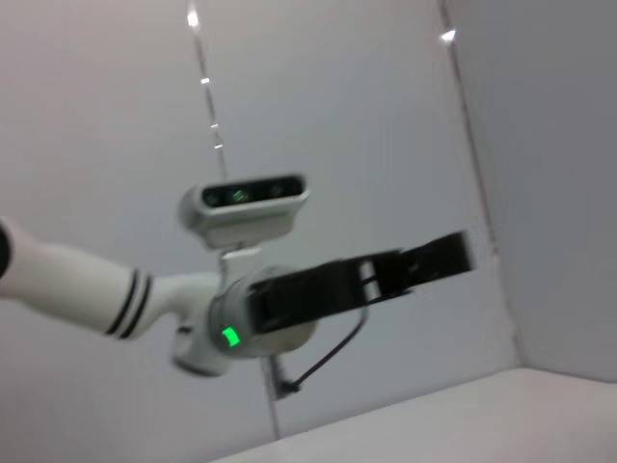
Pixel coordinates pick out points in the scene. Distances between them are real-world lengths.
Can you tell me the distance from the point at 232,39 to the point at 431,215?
0.41 metres

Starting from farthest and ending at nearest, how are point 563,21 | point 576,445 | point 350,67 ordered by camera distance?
point 350,67 > point 563,21 > point 576,445

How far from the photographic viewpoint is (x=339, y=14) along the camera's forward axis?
0.93 m

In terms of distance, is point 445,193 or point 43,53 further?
point 445,193

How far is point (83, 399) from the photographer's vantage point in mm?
792

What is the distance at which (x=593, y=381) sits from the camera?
2.593 ft

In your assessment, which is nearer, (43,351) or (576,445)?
(576,445)

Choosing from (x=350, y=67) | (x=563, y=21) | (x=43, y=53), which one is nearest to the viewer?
(x=563, y=21)

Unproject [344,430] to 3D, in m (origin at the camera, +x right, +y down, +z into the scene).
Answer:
(0.041, 0.273, 0.810)

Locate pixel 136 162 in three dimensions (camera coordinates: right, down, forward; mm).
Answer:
(-255, -100, 836)

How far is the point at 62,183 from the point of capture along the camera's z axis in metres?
0.81

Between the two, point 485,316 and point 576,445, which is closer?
point 576,445

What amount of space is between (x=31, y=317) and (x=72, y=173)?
0.20 meters

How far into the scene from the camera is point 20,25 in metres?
0.81

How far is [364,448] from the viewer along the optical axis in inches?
28.50

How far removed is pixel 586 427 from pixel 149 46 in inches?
29.58

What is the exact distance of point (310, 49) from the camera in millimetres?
914

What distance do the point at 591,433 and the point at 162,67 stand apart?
725 millimetres

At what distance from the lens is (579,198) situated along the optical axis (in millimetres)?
751

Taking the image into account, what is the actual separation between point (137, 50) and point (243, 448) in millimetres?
591

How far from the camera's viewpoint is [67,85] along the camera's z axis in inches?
32.34

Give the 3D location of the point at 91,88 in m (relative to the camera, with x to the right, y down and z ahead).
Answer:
(-0.315, -0.204, 0.829)

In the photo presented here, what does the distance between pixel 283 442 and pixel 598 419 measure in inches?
15.88
